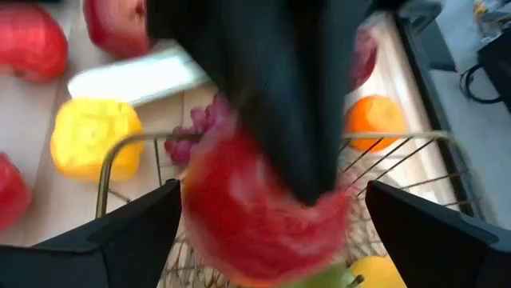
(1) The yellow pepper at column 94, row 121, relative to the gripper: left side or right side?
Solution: Left.
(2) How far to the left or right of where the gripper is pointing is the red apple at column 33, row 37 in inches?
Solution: Left: 8.5 in.
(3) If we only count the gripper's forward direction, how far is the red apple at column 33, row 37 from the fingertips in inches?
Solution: About 6.4 in.
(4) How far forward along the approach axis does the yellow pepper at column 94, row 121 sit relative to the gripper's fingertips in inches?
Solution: About 4.4 in.
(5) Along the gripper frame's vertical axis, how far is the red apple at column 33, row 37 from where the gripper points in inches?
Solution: Up: 2.6 in.
